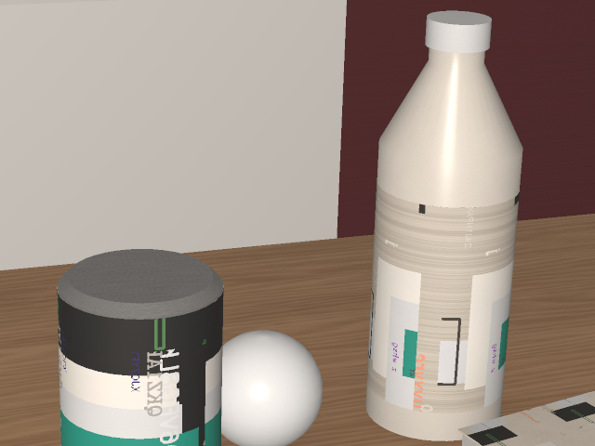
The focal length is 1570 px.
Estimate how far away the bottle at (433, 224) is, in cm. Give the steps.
True size ~ 6.7 cm
Endpoints: (374, 222), (515, 229)
Size in pixels = sqrt((515 - 374)**2 + (229 - 222)**2) = 141 px
Depth = focal length * true size / size in pixels = 1570 * 6.7 / 141 = 74.6 cm
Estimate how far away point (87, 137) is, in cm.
156.8
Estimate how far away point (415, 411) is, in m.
0.757
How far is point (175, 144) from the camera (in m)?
1.602
